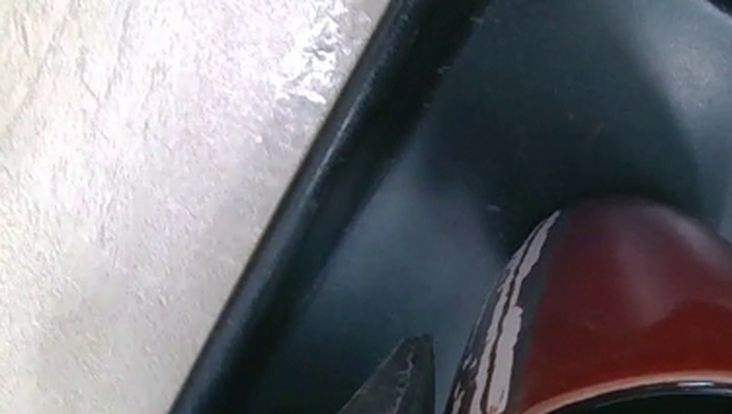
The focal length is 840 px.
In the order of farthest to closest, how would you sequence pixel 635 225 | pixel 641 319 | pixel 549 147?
1. pixel 549 147
2. pixel 635 225
3. pixel 641 319

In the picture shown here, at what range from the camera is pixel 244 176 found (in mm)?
180

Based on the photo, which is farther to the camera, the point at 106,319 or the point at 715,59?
the point at 106,319

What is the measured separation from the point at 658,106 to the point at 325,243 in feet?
0.24

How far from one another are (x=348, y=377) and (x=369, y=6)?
86 mm

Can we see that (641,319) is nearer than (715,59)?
Yes

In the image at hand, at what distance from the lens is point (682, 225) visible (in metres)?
0.15

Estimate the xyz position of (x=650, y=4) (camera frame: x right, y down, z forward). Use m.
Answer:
(0.053, -0.038, 0.150)

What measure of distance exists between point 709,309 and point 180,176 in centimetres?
11.4

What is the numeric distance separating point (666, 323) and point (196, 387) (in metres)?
0.11

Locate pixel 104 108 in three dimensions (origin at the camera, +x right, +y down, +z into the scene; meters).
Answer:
(-0.050, -0.019, 0.177)

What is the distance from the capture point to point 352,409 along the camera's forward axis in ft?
0.36

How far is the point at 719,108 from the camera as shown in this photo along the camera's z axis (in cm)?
15.7

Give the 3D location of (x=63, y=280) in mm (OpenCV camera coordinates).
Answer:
(-65, 16, 197)

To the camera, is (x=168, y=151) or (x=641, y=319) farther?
(x=168, y=151)

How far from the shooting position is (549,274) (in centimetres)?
13.4

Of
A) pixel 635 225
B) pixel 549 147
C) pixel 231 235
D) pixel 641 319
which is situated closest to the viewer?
pixel 641 319

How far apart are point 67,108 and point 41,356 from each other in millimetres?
64

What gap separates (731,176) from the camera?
0.534 feet

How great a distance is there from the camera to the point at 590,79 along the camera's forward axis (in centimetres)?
15.8

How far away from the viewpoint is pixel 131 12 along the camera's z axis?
167 millimetres

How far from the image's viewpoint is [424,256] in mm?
181

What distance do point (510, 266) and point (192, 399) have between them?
0.07 meters
